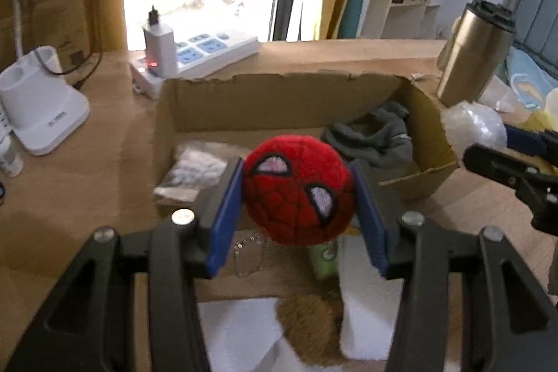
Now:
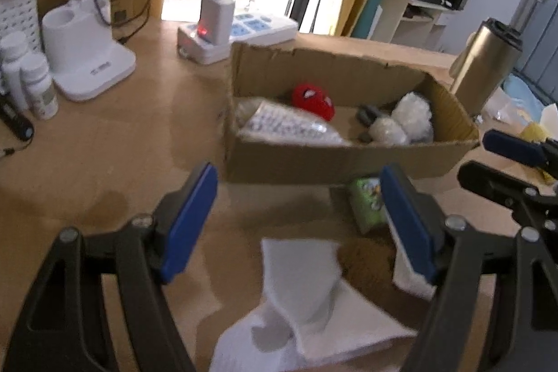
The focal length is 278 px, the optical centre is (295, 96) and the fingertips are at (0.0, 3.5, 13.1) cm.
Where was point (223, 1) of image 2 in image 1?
[162, 31]
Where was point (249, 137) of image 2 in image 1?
[164, 198]
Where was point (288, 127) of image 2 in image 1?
[211, 178]
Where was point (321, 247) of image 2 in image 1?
[262, 305]
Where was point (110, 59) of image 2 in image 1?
[64, 108]
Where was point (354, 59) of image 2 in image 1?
[309, 75]
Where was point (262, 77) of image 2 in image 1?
[207, 110]
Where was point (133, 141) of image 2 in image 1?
[86, 192]
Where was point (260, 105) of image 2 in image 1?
[183, 154]
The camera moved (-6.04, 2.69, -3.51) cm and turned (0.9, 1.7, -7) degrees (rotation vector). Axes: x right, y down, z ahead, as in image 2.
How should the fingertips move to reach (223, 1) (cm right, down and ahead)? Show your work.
Match in image 1: (162, 31)
Lens distortion: too large to triangulate
Estimated depth ≈ 30.7 cm
Right of the camera ≈ -8.5 cm
Down from the camera ≈ -11.3 cm
From the fingertips = (right, down, depth) - fingertips = (-8.5, -11.3, 30.7) - (0.0, 3.5, 13.1) = (-8.5, -14.8, 17.6) cm
Is that point where the fingertips would close? no
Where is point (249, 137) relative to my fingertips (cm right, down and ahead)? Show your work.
Match in image 1: (164, 198)
Lens distortion: too large to triangulate
Estimated depth ≈ 17.9 cm
Right of the camera = (x - centre x) · depth / focal length = (249 - 295) · 17.9 / 278 = -3.0 cm
Down from the camera = (y - centre y) · depth / focal length = (137 - 96) · 17.9 / 278 = 2.6 cm
From the fingertips = (right, down, depth) - fingertips = (-3.0, 2.6, 17.9) - (0.0, 3.5, 13.1) = (-3.0, -0.9, 4.8) cm
Is that point where the fingertips would close? no
